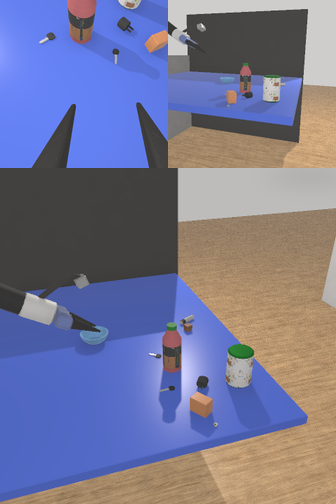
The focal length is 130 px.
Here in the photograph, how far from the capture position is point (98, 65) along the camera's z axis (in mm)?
350

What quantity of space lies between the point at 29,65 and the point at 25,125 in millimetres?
134

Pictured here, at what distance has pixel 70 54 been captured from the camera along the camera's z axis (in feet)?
1.165

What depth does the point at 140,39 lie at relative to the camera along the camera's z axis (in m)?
0.381

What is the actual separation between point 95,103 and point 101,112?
0.025 metres

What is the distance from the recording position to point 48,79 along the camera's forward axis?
1.094 ft

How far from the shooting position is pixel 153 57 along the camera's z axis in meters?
0.366

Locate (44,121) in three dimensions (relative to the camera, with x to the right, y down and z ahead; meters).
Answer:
(-0.081, 0.080, 0.306)

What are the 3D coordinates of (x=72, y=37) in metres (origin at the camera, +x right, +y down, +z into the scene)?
(-0.029, -0.121, 0.360)

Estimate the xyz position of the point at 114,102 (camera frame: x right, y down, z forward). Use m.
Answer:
(0.075, 0.045, 0.323)

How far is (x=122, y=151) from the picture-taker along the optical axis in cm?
29.1

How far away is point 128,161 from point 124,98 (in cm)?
14.0

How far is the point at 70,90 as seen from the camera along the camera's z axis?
1.076ft

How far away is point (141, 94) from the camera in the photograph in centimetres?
33.2

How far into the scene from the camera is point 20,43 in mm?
358
